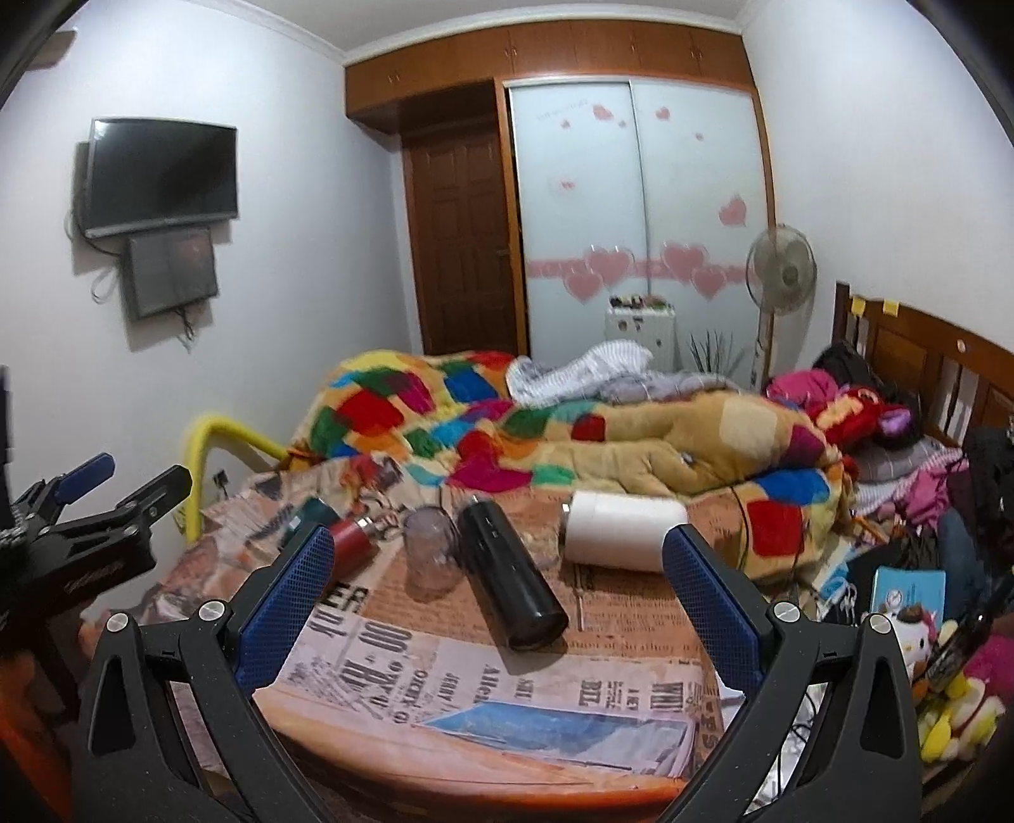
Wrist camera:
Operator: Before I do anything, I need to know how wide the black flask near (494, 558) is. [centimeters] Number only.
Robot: 5.9
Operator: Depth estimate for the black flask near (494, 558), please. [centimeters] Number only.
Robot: 39.1
